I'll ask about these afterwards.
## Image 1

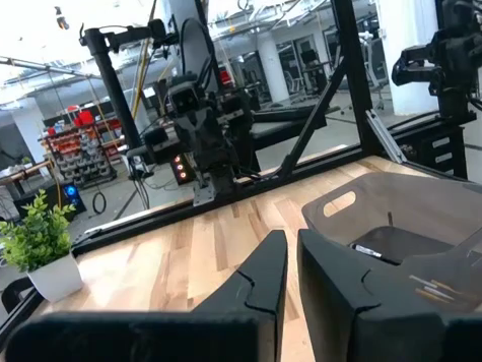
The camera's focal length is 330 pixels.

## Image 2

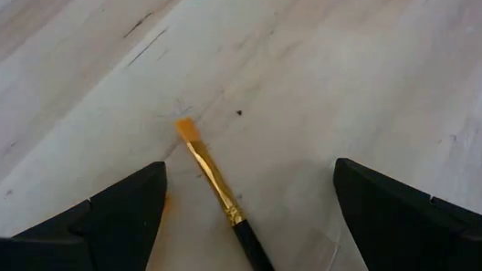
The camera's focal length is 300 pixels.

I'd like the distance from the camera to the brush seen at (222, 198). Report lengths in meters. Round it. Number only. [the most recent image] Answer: 0.1
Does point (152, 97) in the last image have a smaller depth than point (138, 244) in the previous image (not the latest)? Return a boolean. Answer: true
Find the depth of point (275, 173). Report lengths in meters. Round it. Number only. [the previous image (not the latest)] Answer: 0.8
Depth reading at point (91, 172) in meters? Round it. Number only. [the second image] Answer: 0.1
